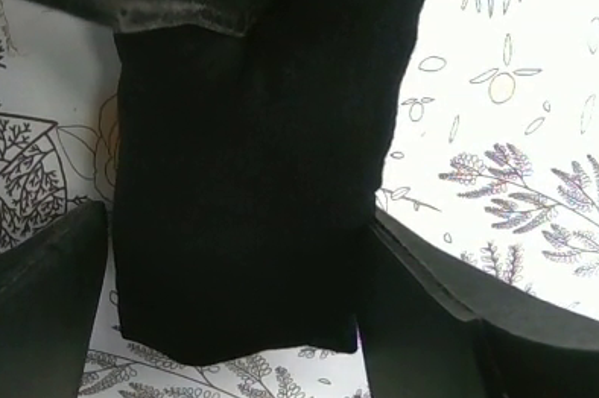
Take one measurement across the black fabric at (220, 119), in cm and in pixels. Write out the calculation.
True size ≈ 5.6 cm
Endpoints: (119, 99), (386, 152)
Size in the image = √((386 − 119)² + (152 − 99)²) = 272 px
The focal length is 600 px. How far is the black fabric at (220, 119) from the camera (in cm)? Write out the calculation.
Depth = focal length × true size / size in the image = 600 × 5.6 / 272 = 12.4 cm
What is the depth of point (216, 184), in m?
0.120
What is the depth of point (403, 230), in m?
0.120
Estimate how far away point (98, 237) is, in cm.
13.4
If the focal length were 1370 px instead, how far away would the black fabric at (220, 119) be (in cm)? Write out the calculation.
Depth = focal length × true size / size in the image = 1370 × 5.6 / 272 = 28.2 cm
